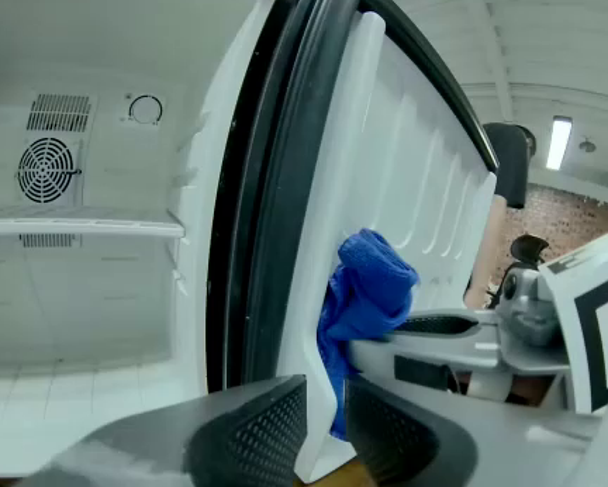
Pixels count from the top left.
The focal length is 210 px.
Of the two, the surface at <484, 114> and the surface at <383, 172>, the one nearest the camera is the surface at <383, 172>.
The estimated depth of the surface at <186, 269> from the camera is 15.3 centimeters.
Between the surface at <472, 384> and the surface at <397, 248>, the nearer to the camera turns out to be the surface at <472, 384>.
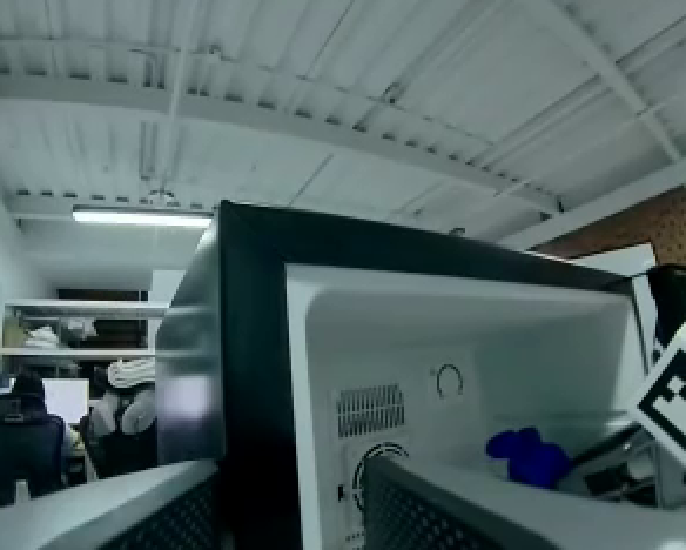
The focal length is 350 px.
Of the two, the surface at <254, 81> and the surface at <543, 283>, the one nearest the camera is the surface at <543, 283>.
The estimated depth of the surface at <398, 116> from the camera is 253.5 centimeters.
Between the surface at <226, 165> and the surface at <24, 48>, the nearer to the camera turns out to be the surface at <24, 48>.
